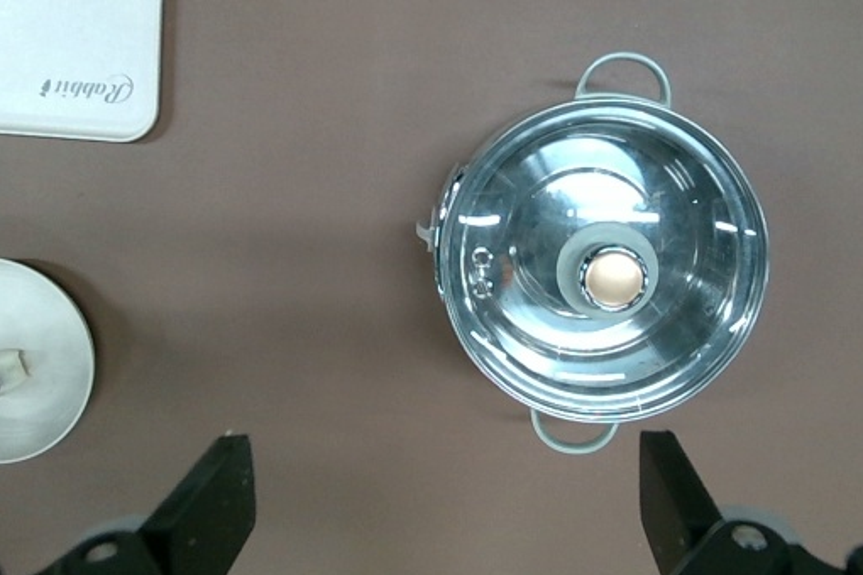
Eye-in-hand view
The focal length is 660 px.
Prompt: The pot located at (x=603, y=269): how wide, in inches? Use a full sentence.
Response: Measured across, the pot located at (x=603, y=269) comes to 9.5 in.

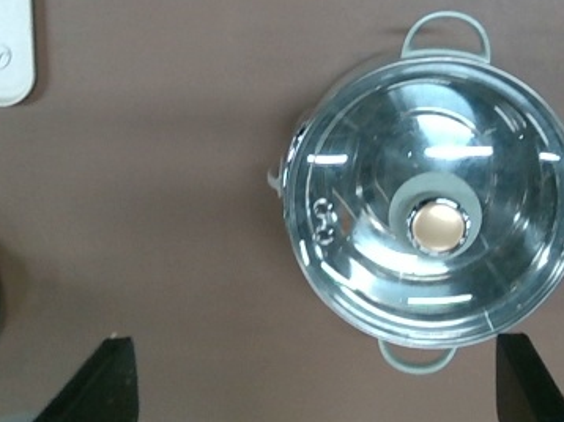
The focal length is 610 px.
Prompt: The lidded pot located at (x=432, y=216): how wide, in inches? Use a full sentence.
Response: Measured across, the lidded pot located at (x=432, y=216) comes to 9.5 in.

